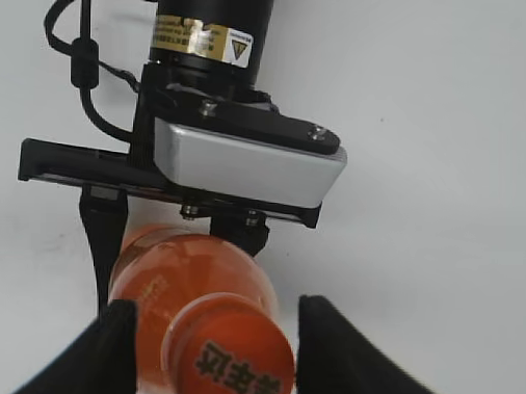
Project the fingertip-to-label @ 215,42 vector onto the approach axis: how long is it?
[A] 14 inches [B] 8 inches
B

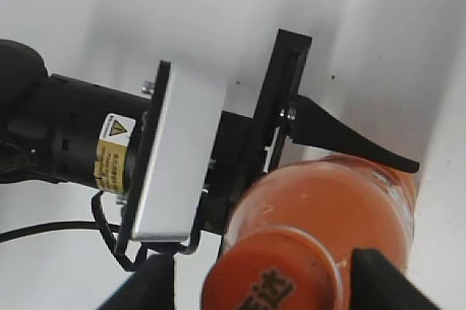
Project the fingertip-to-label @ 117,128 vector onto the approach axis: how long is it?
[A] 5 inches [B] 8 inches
B

